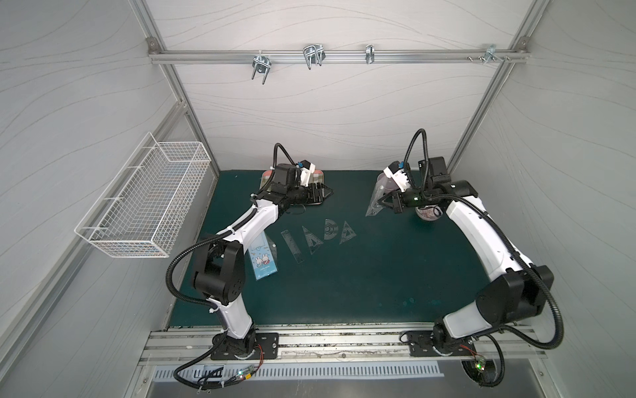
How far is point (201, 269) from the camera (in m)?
0.486
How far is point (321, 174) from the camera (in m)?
1.214
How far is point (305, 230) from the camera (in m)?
1.025
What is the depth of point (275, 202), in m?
0.641
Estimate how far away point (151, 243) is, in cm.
54.5
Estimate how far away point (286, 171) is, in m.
0.694
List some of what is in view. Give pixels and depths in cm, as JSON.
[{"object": "clear protractor", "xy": [330, 229], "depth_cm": 102.9}, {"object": "clear triangle set square", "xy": [347, 236], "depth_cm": 100.7}, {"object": "clear straight ruler", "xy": [287, 236], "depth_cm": 100.8}]
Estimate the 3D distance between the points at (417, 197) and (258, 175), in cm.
80.4
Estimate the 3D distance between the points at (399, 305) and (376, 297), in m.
0.080
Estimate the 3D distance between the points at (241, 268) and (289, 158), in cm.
41.9
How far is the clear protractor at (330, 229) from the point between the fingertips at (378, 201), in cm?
30.5
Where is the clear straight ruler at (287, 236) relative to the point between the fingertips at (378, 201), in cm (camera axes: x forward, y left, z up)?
21.5, 33.3, -14.9
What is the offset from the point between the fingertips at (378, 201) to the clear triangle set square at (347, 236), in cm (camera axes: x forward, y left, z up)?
21.4, 8.2, -15.2
